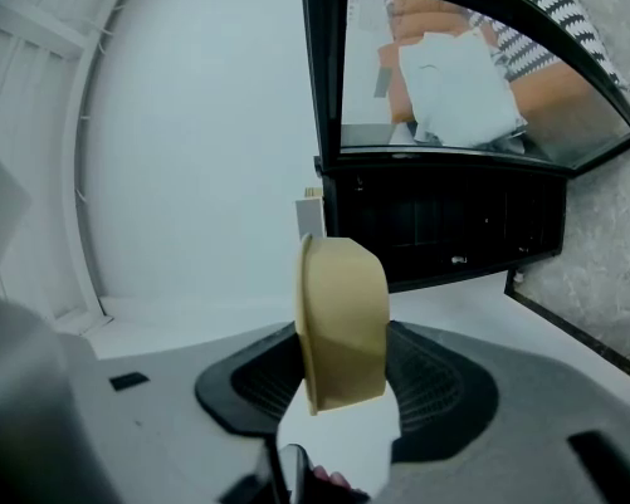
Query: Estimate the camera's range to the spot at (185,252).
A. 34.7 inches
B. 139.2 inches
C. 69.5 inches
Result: A
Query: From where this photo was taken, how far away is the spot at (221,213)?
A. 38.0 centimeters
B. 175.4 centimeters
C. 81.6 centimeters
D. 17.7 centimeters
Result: C
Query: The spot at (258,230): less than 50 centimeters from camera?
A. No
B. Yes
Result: A
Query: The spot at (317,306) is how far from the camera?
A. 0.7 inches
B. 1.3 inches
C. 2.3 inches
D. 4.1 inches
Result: D
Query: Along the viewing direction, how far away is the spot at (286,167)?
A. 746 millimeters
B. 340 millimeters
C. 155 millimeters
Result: A
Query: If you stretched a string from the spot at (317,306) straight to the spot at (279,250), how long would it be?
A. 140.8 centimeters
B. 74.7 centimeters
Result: B
